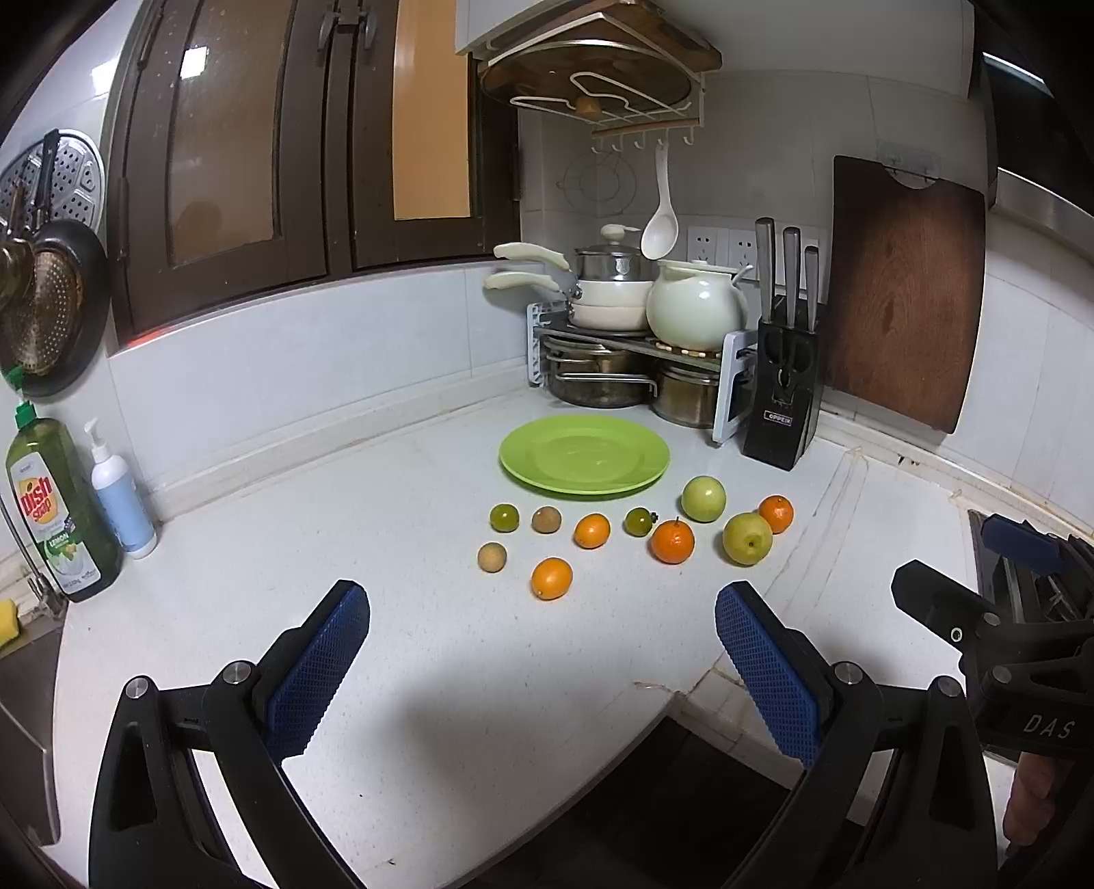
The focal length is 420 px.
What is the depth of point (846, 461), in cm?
54.1
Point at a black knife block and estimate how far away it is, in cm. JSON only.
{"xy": [783, 409], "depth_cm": 50.6}
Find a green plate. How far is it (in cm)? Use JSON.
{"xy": [585, 454], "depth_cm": 57.0}
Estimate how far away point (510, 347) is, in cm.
79.3
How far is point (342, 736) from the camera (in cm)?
22.1
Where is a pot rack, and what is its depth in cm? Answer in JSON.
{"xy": [736, 386], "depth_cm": 57.4}
